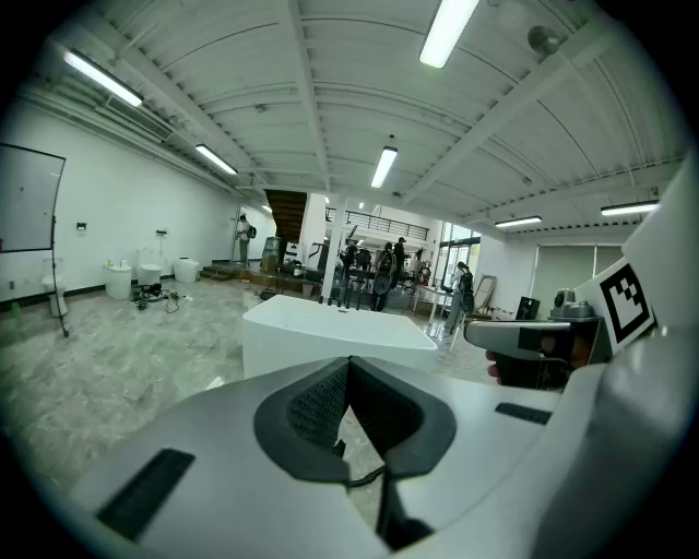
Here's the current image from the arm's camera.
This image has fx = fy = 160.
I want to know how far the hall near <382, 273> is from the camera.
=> roughly 3.19 m
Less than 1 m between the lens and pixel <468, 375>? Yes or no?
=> no
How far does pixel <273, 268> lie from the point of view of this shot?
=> roughly 4.72 m
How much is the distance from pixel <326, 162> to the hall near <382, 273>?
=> roughly 2.52 m
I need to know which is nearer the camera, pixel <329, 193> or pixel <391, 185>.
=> pixel <391, 185>
